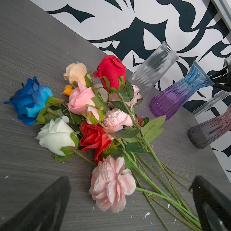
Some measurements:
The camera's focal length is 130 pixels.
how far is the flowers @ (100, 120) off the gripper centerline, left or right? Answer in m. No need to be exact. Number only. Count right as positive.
-0.05

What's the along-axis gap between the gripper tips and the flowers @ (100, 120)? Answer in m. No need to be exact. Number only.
0.13

